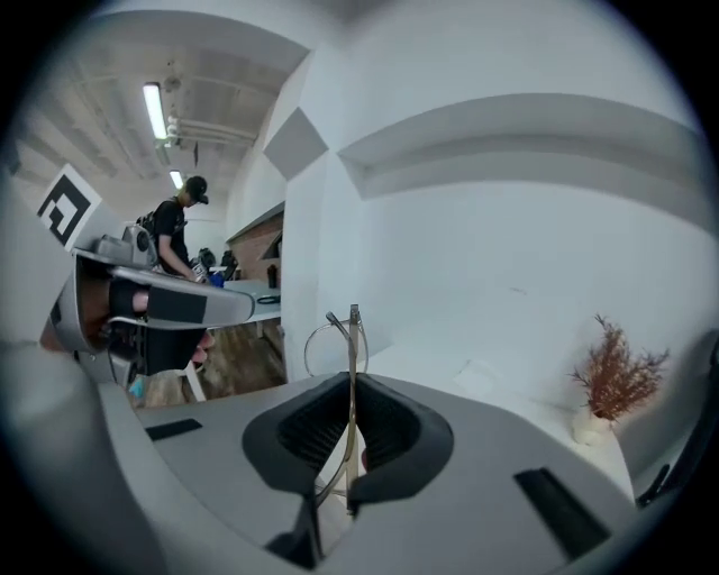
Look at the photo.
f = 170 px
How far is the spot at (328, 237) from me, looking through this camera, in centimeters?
~59.8 centimeters
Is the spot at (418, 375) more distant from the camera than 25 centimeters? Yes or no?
yes
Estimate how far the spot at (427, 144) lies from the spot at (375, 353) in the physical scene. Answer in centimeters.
~80.1 centimeters
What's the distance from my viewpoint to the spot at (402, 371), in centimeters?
~46.4 centimeters
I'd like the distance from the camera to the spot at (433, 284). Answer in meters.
~0.500 meters
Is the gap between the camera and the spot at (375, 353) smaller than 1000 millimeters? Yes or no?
yes
